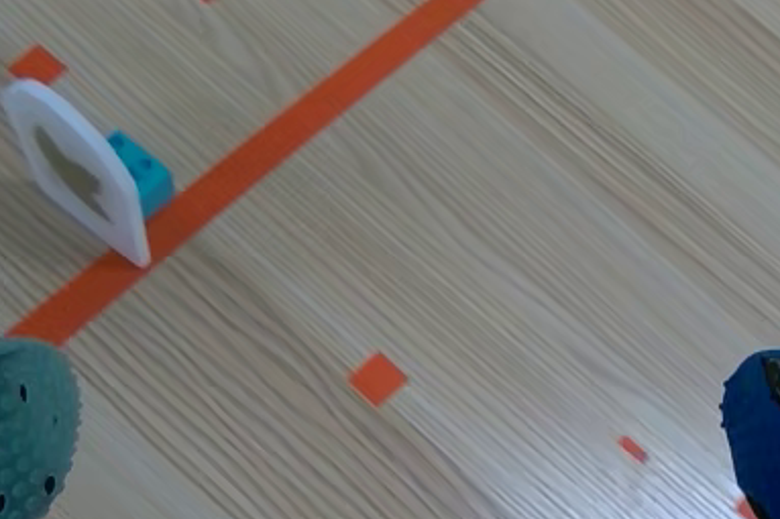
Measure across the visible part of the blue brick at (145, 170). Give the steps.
True span ≈ 3.1 cm
Endpoints: (130, 137), (162, 205)
Span in the image = sqrt((162 - 130)^2 + (205 - 137)^2) = 75 px
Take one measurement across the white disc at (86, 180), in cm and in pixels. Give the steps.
True span ≈ 8.3 cm
Endpoints: (10, 85), (150, 260)
Span in the image = sqrt((150 - 10)^2 + (260 - 85)^2) = 224 px
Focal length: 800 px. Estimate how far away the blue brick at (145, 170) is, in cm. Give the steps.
Depth = focal length * true span / span in the image = 800 * 3.1 / 75 = 33.1 cm
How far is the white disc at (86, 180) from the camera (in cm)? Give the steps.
Depth = focal length * true span / span in the image = 800 * 8.3 / 224 = 29.6 cm
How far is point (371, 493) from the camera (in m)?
0.335
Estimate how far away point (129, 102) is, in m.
0.368
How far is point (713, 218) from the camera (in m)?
0.415
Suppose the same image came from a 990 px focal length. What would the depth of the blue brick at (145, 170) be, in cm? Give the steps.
Depth = focal length * true span / span in the image = 990 * 3.1 / 75 = 40.9 cm
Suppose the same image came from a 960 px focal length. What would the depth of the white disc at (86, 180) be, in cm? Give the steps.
Depth = focal length * true span / span in the image = 960 * 8.3 / 224 = 35.6 cm
